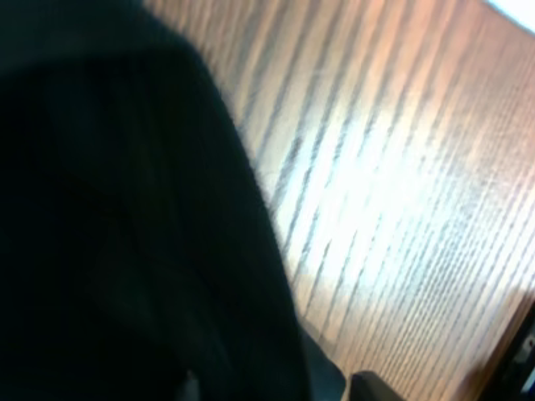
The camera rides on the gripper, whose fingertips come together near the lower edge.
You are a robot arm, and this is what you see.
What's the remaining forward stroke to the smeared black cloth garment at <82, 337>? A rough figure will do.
6 cm
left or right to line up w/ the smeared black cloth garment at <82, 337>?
left
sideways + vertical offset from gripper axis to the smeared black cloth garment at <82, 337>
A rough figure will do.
7 cm left, then 3 cm down
